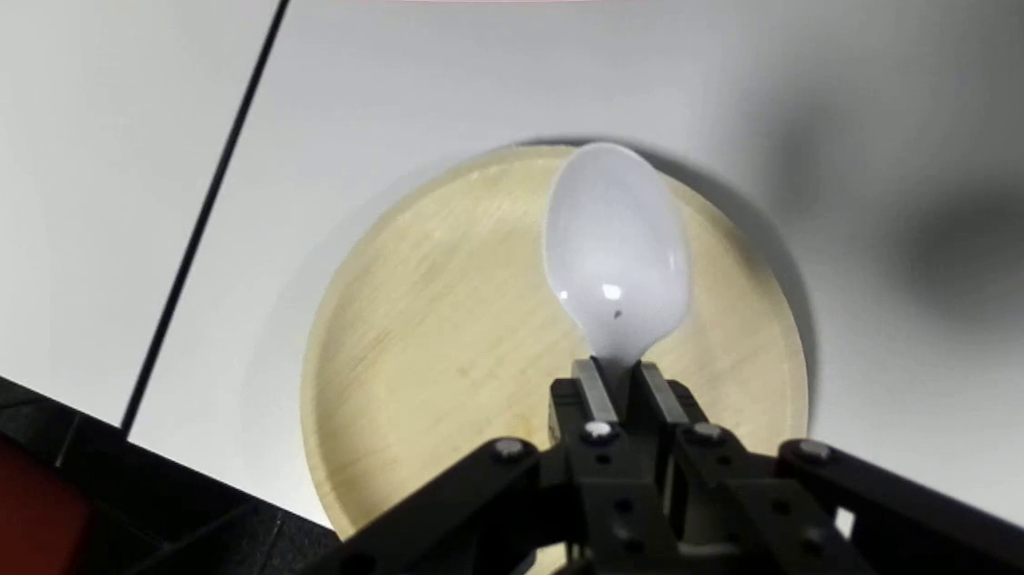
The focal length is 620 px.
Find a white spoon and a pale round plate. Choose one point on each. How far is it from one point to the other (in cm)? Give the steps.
White spoon: pixel (616, 237), depth ~ 16.8 cm
Pale round plate: pixel (449, 320), depth ~ 34.5 cm
Difference in the image plane ~ 6.1 cm
Depth difference = 34.5 - 16.8 = 17.7 cm
Straight-line distance = sqrt(difference in the image plane**2 + depth difference**2) = sqrt(6.1**2 + 17.7**2) = 18.7 cm
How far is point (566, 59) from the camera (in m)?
0.353
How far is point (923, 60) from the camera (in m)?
0.318
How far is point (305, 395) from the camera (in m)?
0.336
